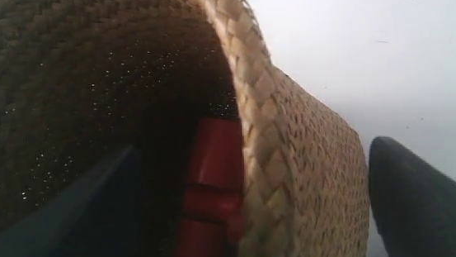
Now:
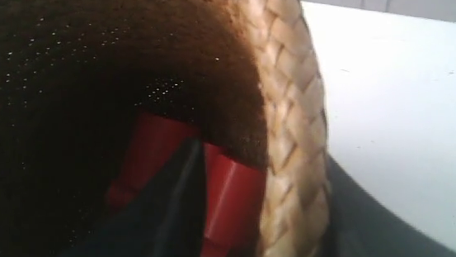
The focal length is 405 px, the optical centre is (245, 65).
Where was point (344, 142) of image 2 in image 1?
[388, 121]
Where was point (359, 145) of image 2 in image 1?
[406, 123]
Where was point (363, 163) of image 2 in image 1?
[412, 142]
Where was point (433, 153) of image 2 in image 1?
out of view
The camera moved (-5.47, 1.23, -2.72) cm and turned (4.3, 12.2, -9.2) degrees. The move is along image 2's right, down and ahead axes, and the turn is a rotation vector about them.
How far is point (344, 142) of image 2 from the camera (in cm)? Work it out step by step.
Same point in image 1: (388, 121)
Lens distortion: small
Corrected for the turn = (388, 121) rotated by (-4.3, -12.2, 9.2) degrees = (286, 164)
Shift in x = 286 - 344 = -58 px
Pixels from centre = 286 - 245 = 41 px
Depth = (focal length × move right - pixels from centre × move ahead) / shift = (405 × (-5.47) - 41 × (-2.72)) / (-58) = (-2215.35 - (-111.52)) / (-58) = -2103.83 / (-58) = 36.3 cm
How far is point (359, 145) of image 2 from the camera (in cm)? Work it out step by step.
Same point in image 1: (406, 123)
Lens distortion: small
Corrected for the turn = (406, 123) rotated by (-4.3, -12.2, 9.2) degrees = (302, 168)
Shift in x = 302 - 359 = -57 px
Pixels from centre = 302 - 245 = 57 px
Depth = (focal length × move right - pixels from centre × move ahead) / shift = (405 × (-5.47) - 57 × (-2.72)) / (-57) = (-2215.35 - (-155.04)) / (-57) = -2060.31 / (-57) = 36.1 cm
